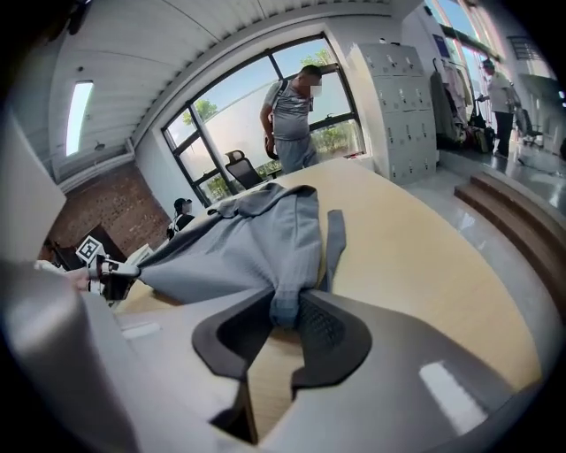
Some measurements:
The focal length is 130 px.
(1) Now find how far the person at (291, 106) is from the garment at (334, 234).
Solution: 134.0 cm or so.
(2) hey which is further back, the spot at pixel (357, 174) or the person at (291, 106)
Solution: The person at (291, 106) is more distant.
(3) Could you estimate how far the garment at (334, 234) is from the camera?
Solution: Somewhere near 18.7 cm.
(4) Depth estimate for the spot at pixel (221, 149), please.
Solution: I'd say 214.6 cm.
